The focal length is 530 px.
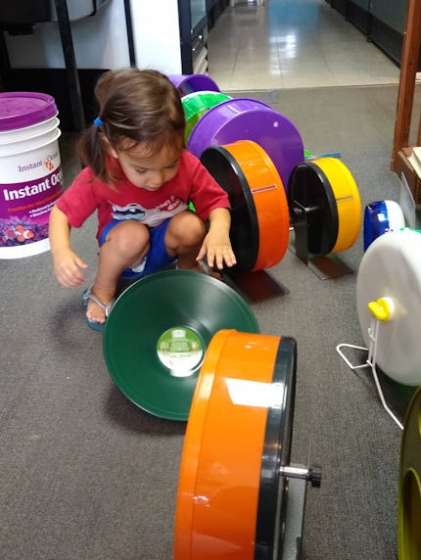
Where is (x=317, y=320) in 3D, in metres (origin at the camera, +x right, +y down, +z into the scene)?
(0.23, 0.09, 1.15)

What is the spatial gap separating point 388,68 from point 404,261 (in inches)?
117

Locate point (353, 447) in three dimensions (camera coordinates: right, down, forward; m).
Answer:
(0.23, 0.27, 0.86)

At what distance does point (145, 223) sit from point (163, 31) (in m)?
1.61

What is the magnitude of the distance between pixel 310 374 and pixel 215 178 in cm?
52

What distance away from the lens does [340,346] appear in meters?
1.06

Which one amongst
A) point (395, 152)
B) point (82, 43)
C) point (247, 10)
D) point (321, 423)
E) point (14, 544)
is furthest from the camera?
point (247, 10)

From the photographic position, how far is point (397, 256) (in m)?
0.84

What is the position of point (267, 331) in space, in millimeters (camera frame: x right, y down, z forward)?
(121, 108, 1122)

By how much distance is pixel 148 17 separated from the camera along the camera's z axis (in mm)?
2341

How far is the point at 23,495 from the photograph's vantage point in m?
0.82

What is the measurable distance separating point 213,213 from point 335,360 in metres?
0.37

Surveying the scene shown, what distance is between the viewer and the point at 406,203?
4.37 feet

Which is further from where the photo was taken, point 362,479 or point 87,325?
point 87,325

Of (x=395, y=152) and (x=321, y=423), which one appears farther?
(x=395, y=152)

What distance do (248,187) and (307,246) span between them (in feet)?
1.00

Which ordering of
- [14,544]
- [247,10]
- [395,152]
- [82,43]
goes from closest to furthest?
[14,544], [395,152], [82,43], [247,10]

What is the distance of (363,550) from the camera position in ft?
2.36

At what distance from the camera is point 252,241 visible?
1137 mm

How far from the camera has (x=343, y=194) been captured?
1211 millimetres

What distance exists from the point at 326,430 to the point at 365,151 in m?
1.41

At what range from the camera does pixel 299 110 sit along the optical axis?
2.55 m

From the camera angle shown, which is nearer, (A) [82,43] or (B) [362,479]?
(B) [362,479]
